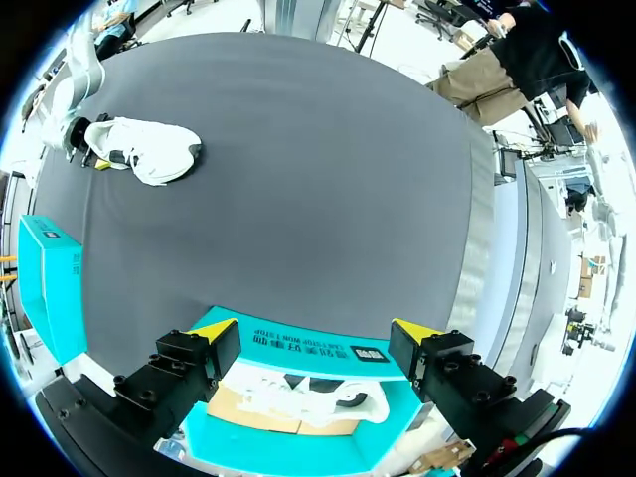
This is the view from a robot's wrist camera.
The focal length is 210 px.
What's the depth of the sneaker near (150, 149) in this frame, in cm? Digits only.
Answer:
23.4
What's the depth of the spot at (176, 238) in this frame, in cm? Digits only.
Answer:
30.9
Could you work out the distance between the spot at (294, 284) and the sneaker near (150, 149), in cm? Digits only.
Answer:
33.8
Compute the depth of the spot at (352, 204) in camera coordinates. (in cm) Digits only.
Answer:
36.2
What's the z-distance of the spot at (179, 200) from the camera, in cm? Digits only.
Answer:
30.9
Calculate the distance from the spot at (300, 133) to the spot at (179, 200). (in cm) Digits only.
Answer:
25.0
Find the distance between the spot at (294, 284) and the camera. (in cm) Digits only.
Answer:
34.4
